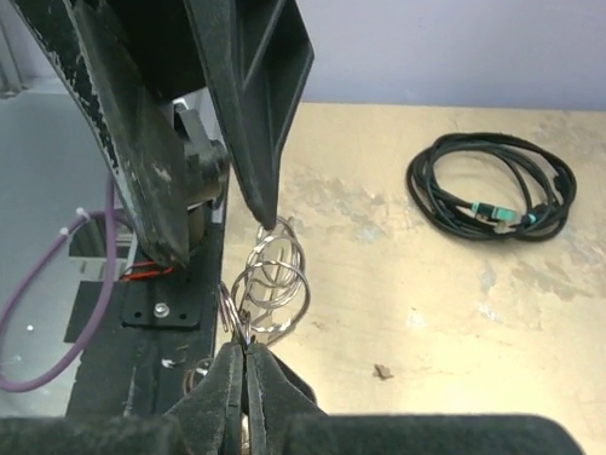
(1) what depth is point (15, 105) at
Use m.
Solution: I'd say 0.653 m.
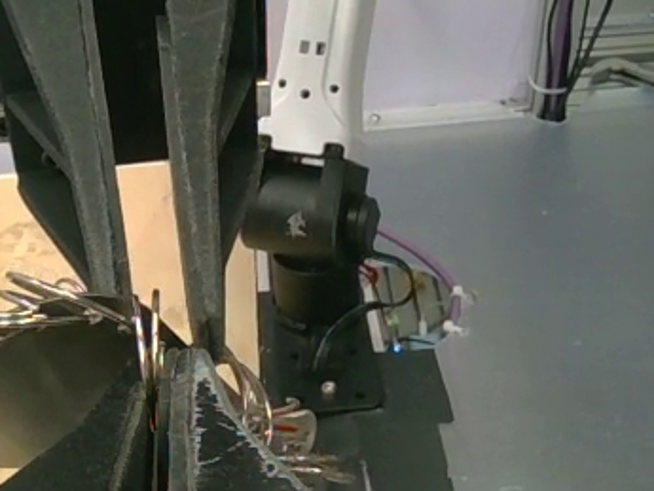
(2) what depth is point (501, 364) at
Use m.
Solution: I'd say 0.583 m.
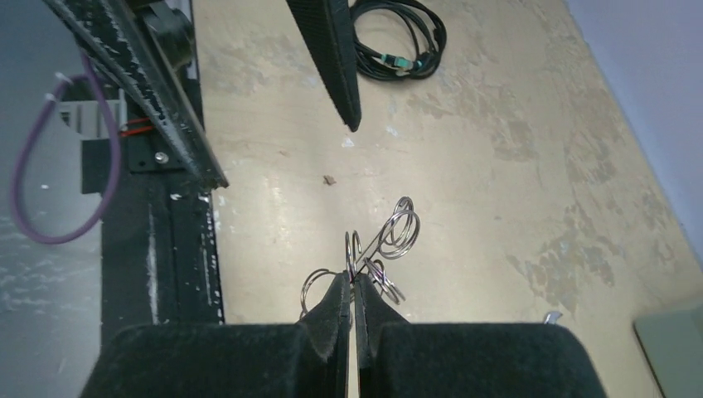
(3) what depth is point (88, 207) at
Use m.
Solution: I'd say 0.381 m.
